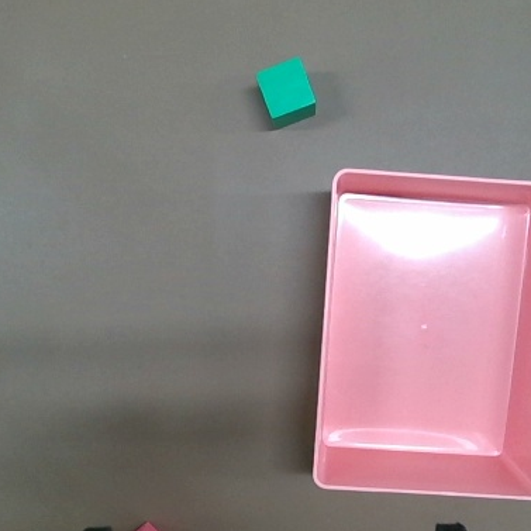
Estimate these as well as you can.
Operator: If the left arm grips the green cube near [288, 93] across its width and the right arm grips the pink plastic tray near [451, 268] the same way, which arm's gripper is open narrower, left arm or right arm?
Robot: left arm
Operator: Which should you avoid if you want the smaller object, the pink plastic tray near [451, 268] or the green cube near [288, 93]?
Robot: the pink plastic tray
